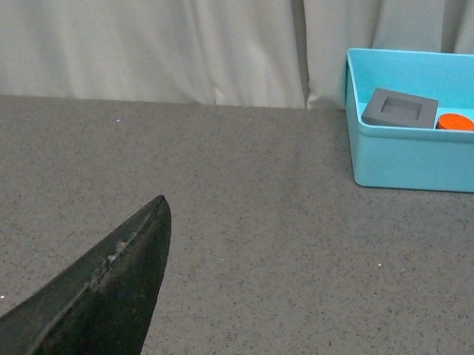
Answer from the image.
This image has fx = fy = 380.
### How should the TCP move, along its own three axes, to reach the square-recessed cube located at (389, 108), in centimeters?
right: 13 cm, down: 16 cm, forward: 39 cm

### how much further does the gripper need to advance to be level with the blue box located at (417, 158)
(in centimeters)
31 cm

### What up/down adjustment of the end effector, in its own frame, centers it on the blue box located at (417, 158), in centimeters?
down: 19 cm

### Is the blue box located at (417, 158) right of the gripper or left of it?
right

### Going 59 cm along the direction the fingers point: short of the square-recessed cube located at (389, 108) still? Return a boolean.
false

